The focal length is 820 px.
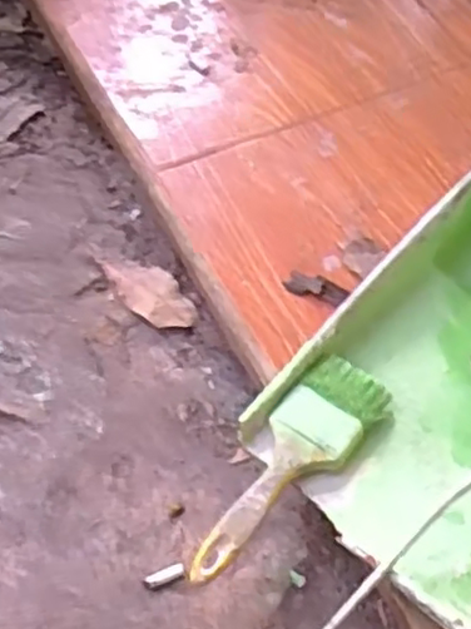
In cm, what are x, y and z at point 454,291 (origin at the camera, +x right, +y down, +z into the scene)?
(19.4, -2.0, 71.6)

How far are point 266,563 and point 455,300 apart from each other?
279mm

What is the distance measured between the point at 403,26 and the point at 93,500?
2.128 ft

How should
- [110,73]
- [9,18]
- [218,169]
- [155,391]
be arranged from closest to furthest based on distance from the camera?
[155,391] < [218,169] < [110,73] < [9,18]

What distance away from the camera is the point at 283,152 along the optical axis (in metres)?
0.835

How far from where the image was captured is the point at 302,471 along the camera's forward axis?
588 mm

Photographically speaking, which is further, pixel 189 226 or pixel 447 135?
pixel 447 135

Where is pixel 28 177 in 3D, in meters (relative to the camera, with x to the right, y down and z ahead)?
(-0.211, -0.140, 0.863)

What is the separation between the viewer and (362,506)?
1.938 feet

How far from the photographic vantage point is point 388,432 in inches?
24.40

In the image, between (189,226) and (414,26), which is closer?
(189,226)

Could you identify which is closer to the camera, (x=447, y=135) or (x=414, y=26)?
(x=447, y=135)

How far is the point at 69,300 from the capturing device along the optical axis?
2.529 feet

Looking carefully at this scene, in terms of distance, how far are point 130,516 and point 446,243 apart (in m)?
0.377

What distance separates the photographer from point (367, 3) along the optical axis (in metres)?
0.985

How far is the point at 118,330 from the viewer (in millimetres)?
746

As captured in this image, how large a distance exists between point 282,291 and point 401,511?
237mm

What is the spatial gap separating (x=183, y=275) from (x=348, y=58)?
1.084ft

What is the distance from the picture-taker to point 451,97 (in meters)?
0.894

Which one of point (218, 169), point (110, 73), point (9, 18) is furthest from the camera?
point (9, 18)

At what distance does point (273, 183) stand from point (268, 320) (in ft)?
0.530

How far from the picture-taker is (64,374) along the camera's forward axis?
28.43 inches

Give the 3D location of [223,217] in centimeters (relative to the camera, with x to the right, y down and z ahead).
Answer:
(-1.0, -9.2, 78.2)
